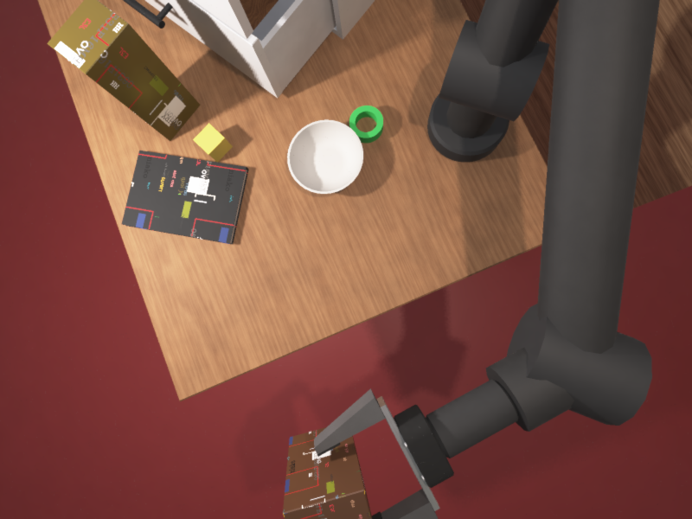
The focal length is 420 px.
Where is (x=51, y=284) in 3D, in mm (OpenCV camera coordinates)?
(-977, 82, 1379)

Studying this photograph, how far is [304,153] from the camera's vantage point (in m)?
0.615

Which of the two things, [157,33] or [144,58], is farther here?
[157,33]

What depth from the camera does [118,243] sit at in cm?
137.6

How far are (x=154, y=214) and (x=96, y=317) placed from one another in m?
0.938

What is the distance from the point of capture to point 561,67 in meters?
0.315

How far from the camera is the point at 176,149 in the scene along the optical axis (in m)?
0.642

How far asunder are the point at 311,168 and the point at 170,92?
0.219 metres

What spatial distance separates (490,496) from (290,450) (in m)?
1.049

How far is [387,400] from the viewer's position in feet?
4.099

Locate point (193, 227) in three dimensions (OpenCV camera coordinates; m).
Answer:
(-0.225, -0.048, 0.612)

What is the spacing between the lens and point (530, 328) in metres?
0.392

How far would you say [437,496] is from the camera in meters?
1.207

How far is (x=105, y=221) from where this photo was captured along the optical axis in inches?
54.68

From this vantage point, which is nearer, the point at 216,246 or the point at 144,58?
the point at 144,58

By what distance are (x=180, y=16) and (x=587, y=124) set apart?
57.0 cm

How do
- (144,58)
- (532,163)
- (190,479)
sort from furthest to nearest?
(190,479) > (532,163) > (144,58)

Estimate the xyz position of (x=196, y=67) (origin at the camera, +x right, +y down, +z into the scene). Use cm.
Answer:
(-23.5, -30.3, 65.5)

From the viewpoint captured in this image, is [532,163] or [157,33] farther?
[157,33]

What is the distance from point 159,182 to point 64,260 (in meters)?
1.012

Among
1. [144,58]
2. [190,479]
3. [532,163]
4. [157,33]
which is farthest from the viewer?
[190,479]

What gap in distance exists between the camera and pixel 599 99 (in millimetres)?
299

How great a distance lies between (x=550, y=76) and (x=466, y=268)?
0.618 m
